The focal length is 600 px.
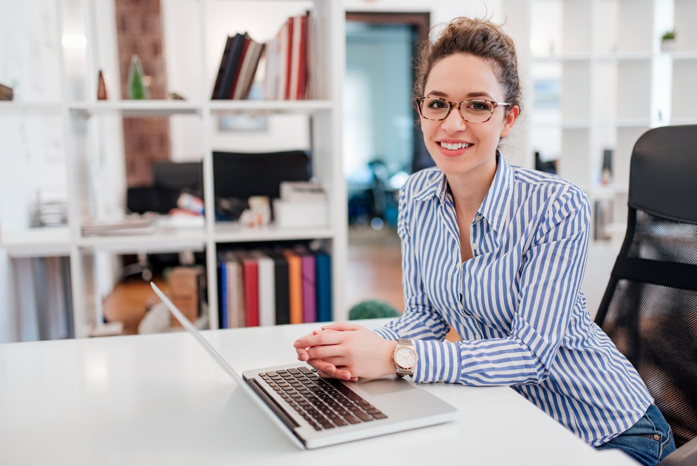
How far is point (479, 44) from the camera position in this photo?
1154mm

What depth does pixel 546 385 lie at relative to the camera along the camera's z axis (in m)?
1.11

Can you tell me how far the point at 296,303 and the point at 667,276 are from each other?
1468 mm

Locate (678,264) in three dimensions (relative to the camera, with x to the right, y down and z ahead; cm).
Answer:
(66, 6, 119)

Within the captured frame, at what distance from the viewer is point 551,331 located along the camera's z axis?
1.00 m

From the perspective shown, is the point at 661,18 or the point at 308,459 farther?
the point at 661,18

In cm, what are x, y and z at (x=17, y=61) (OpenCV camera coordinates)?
(-144, -74, 258)

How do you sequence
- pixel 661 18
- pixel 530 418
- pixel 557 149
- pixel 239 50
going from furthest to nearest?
pixel 557 149, pixel 661 18, pixel 239 50, pixel 530 418

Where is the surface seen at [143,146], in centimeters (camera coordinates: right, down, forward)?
(-202, -85, 587)

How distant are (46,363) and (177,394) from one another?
0.31 meters

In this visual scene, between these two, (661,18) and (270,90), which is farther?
(661,18)

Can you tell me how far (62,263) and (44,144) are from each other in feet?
2.69

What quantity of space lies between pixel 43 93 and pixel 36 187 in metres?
0.50

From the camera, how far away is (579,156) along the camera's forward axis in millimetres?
3639

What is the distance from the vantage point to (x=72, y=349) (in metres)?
1.11

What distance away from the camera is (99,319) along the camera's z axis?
2.80m

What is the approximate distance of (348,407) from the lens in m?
0.79

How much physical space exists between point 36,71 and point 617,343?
112 inches

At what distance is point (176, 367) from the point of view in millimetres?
1016

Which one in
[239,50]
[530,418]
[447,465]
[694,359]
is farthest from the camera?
[239,50]

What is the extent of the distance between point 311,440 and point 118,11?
19.5 feet

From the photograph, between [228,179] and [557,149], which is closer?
[228,179]

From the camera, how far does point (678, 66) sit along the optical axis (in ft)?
12.5
